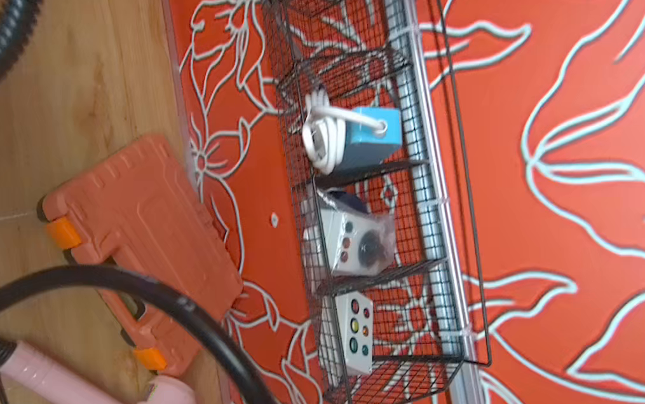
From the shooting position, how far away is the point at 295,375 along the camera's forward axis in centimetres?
65.7

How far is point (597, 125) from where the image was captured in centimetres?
44.4

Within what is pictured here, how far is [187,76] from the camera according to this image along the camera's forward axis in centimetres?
69.8

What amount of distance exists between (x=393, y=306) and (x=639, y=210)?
0.894 feet

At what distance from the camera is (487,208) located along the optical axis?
49.4 cm

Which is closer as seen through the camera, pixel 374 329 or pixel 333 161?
pixel 333 161

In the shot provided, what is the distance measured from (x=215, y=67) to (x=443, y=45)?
357mm

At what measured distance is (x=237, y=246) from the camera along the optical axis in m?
0.682

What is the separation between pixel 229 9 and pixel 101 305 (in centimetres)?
44.7

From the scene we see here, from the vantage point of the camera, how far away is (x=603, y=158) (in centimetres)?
44.2

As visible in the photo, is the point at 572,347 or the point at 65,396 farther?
the point at 572,347

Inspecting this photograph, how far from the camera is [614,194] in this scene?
440 mm

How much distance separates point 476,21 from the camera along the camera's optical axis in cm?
49.0

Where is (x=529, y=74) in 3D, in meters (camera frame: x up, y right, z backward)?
(0.123, 0.216, -0.470)

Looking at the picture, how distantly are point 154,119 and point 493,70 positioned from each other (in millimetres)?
447

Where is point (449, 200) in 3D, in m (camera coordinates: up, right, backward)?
(0.000, 0.147, -0.510)

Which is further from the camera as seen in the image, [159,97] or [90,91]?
[159,97]
